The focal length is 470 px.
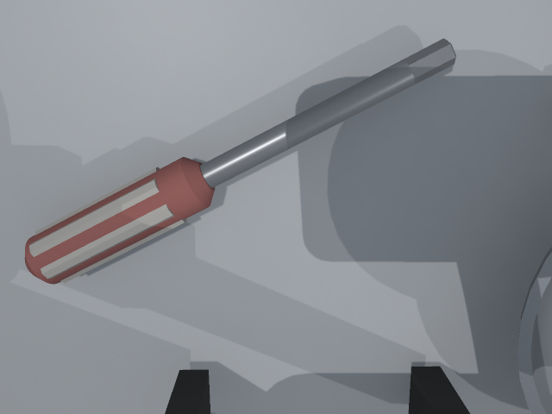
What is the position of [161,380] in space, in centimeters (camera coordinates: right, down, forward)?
(-3.3, 5.1, 13.6)

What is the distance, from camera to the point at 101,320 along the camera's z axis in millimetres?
132

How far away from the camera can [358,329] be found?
0.130m

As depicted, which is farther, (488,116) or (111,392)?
(111,392)

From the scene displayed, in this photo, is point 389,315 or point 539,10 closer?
point 539,10

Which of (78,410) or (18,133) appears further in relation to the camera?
(78,410)

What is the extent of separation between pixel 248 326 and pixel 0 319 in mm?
71

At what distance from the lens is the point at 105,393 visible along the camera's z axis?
0.138 meters

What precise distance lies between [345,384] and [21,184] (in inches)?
4.11

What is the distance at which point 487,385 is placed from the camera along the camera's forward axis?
0.133m

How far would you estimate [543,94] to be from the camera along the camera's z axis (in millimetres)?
113

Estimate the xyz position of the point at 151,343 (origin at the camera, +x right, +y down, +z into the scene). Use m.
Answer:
(-0.035, 0.039, 0.133)

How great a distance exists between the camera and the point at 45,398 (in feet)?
0.456

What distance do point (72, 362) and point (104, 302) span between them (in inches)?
0.88

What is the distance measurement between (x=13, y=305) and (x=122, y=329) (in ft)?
0.103

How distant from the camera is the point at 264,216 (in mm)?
123

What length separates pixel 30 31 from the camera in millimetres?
113
